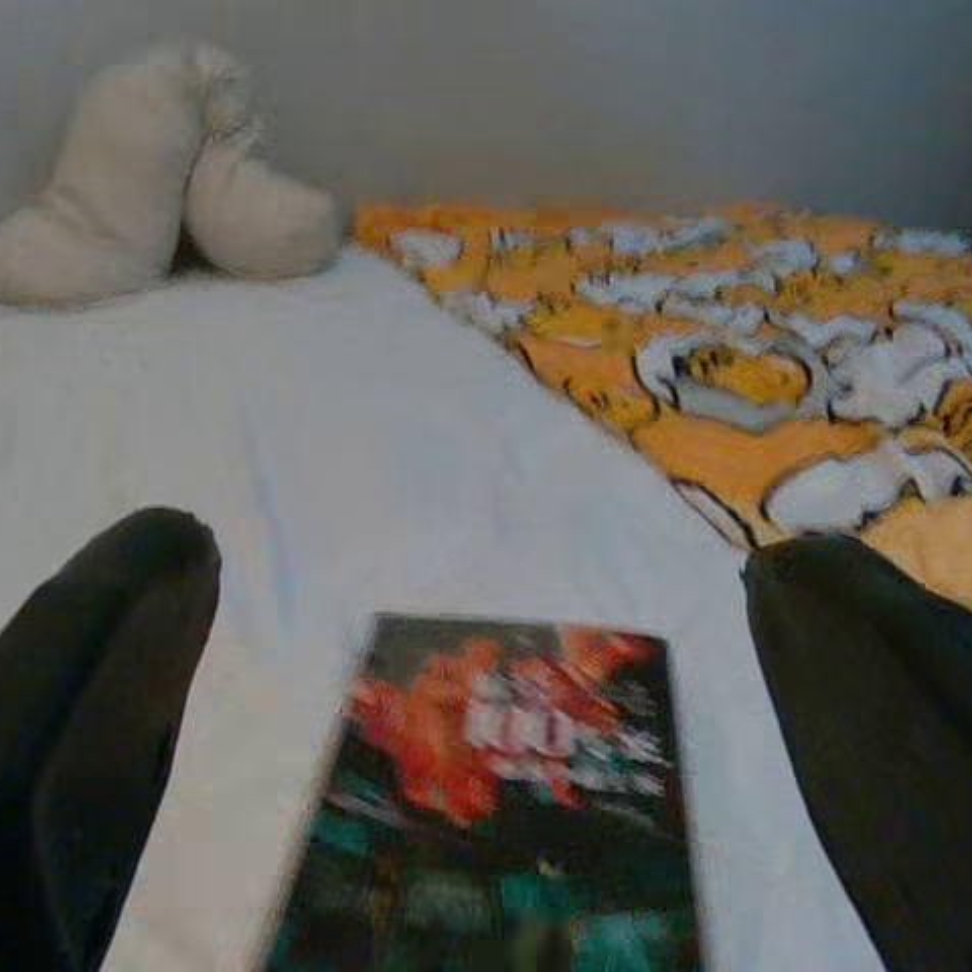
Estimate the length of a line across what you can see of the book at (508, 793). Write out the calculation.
Actual size: about 13.4 cm
Edges: (325, 793), (681, 793)
Size in the image = 681 - 325 = 356 px
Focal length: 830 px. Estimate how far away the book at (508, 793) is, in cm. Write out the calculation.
Depth = focal length * actual size / size in the image = 830 * 13.4 / 356 = 31.2 cm
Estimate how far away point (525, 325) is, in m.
0.837
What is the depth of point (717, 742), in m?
0.348
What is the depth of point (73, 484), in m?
0.571
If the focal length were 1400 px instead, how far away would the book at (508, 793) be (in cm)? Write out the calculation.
Depth = focal length * actual size / size in the image = 1400 * 13.4 / 356 = 52.7 cm
